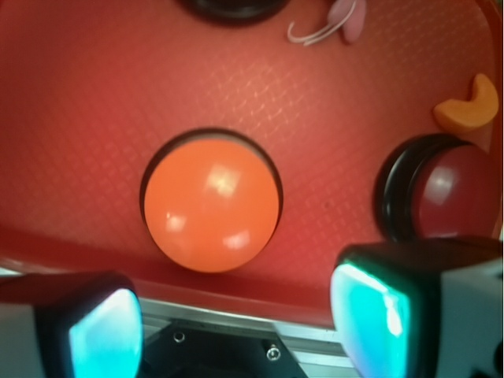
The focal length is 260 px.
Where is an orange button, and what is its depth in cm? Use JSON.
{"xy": [213, 197], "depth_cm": 13.5}
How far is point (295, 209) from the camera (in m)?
0.173
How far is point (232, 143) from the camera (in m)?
0.135
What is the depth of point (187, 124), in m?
0.162
